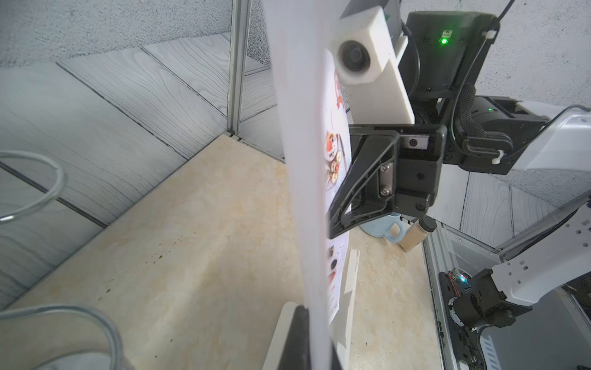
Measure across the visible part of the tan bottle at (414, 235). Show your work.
Real size: about 10.7 cm
Opposite edges: (401, 247), (432, 219)
Size in the image = sqrt((432 - 401)^2 + (247 - 219)^2) = 42 px
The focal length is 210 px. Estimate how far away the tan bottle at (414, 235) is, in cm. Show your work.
Depth = focal length * real size / size in the image = 210 * 10.7 / 42 = 53.5 cm
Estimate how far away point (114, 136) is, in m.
0.342
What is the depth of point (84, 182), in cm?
32.3
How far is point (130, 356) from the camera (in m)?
0.283
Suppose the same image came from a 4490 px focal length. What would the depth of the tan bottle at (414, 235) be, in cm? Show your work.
Depth = focal length * real size / size in the image = 4490 * 10.7 / 42 = 1143.9 cm
